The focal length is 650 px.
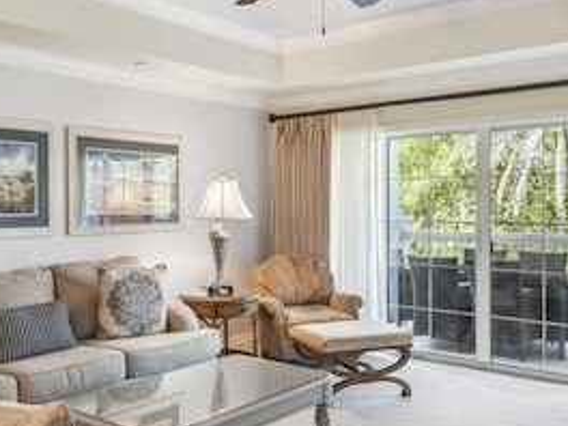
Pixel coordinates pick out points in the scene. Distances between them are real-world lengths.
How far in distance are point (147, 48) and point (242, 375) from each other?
7.25 feet

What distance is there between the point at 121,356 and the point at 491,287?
2.89 metres

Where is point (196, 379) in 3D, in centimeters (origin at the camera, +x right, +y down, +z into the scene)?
(-46, 87, 338)

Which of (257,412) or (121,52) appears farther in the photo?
(121,52)

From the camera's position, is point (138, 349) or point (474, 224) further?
point (474, 224)

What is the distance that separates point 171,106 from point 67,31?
1.53 metres

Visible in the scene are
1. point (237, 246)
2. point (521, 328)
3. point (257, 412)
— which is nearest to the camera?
point (257, 412)

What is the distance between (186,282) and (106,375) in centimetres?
175

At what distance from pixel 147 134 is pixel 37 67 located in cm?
100

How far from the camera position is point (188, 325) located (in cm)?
444

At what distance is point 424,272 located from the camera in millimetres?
5503

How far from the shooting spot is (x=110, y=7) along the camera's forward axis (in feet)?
13.2

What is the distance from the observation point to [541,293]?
16.0 ft

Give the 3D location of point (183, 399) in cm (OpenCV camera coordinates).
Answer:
(-47, 87, 303)

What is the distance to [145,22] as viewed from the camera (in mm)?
4245

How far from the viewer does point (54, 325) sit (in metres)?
3.80

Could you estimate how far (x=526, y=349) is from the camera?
496 cm

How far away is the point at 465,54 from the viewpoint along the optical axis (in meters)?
4.45

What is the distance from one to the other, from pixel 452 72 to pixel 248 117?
1930 millimetres

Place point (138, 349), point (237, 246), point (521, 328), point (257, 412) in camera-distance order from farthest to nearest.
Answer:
point (237, 246), point (521, 328), point (138, 349), point (257, 412)

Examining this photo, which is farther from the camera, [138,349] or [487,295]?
[487,295]

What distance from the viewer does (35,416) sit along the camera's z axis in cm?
126

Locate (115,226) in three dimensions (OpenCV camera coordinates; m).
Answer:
(-1.27, 0.10, 4.83)
